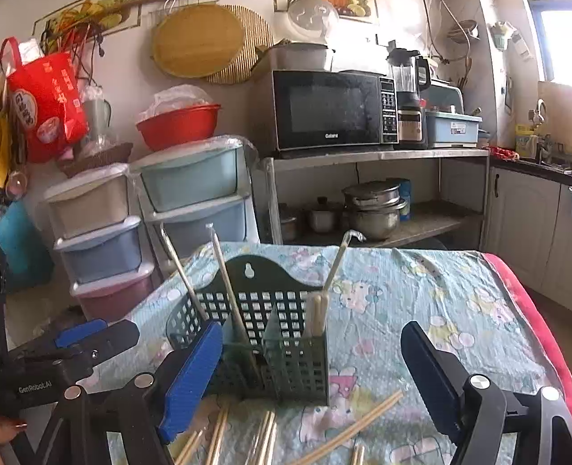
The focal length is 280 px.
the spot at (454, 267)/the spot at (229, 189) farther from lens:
spot at (229, 189)
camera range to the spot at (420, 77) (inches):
36.3
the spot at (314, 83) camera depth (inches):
30.5
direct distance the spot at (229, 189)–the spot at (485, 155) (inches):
48.6
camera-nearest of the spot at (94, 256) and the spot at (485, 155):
spot at (94, 256)
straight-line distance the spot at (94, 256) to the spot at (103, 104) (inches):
23.7
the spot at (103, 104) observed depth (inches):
32.8
